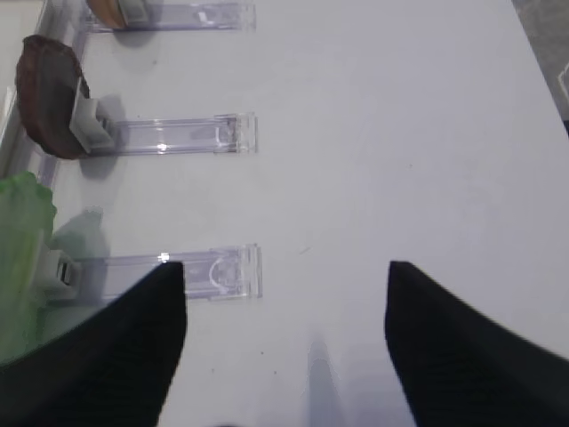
Horizontally, the dark patty located at x=49, y=98 is offset from the gripper to the left.
Distance from the fingertips to the green leaf located at x=22, y=258: 21 centimetres.
The dark patty located at x=49, y=98 lies ahead of the gripper tips, along the gripper axis, by 20 centimetres.
